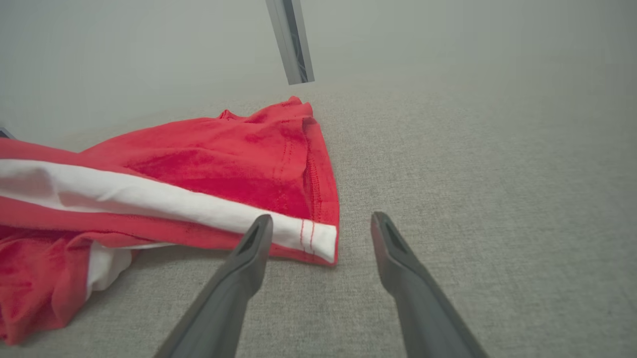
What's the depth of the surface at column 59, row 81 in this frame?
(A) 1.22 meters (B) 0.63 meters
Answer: B
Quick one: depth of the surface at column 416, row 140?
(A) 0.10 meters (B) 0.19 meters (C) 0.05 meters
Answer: B
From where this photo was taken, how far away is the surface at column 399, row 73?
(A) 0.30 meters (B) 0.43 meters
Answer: A
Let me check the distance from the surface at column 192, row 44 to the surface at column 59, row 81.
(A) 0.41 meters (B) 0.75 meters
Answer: A
